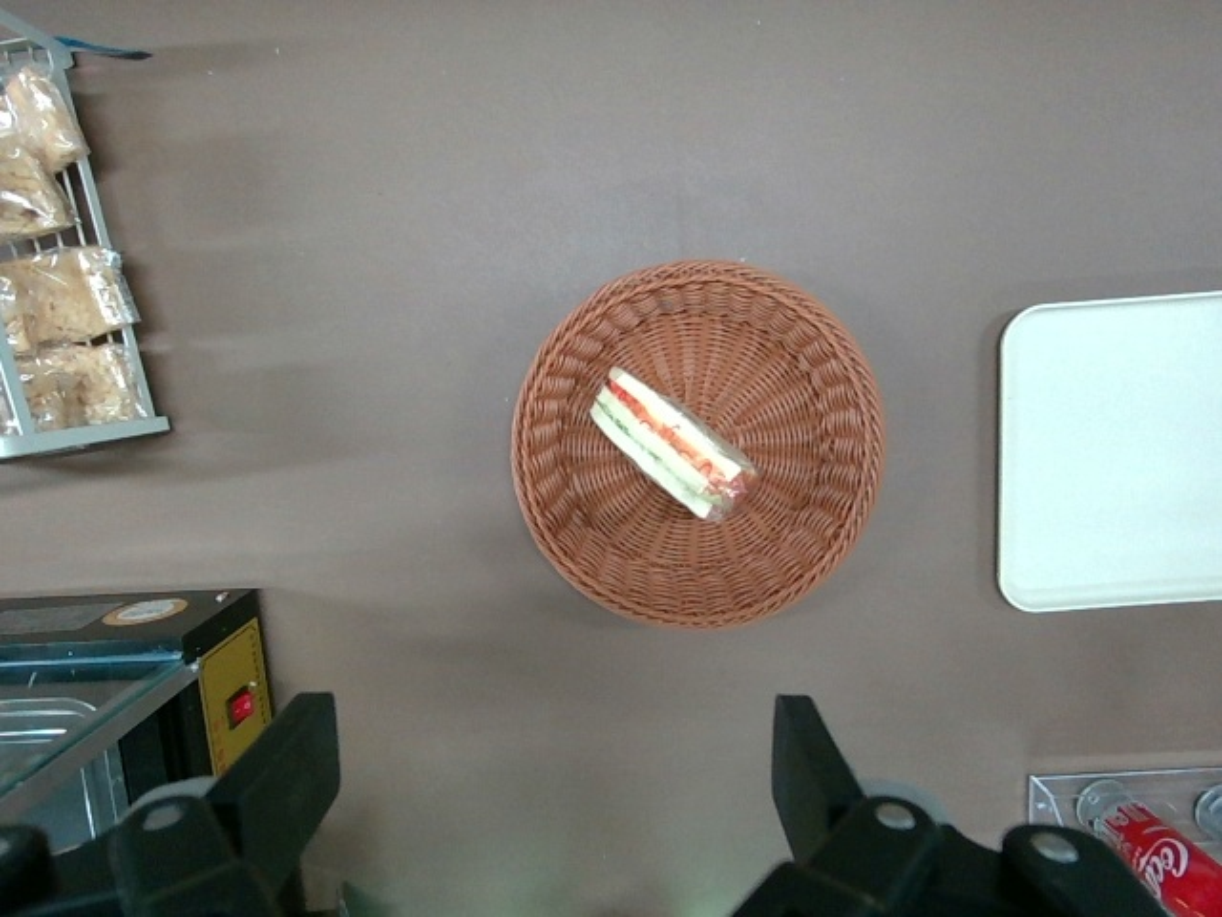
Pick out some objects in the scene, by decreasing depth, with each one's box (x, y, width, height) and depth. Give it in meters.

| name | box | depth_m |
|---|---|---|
| white tray | [1027, 766, 195, 94] | 0.679 |
| white tray | [999, 292, 223, 321] | 0.633 |
| brown wicker basket | [512, 262, 372, 367] | 0.612 |
| plastic-wrapped bread | [38, 344, 109, 80] | 0.599 |
| red soda can | [1077, 779, 145, 138] | 0.593 |
| plastic-wrapped bread | [0, 246, 137, 100] | 0.587 |
| plastic-wrapped bread | [4, 65, 86, 109] | 0.563 |
| plastic-wrapped bread | [590, 367, 166, 155] | 0.541 |

